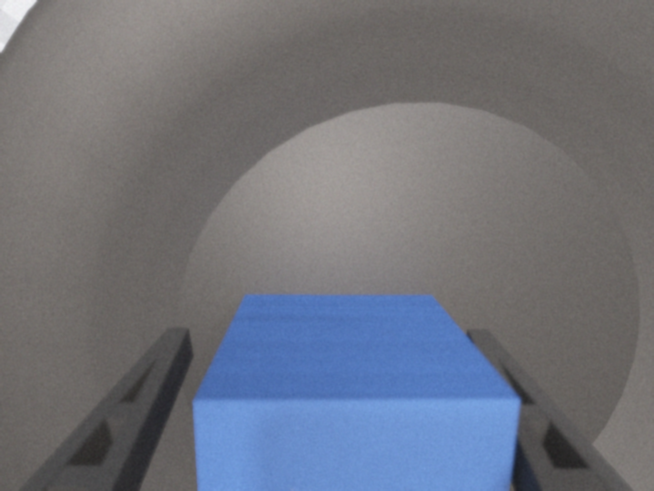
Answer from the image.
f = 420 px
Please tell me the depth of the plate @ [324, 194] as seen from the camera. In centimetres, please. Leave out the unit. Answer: 11.3
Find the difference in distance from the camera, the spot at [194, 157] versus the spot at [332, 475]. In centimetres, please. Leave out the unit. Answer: 3.6
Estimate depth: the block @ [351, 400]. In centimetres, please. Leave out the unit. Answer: 6.8
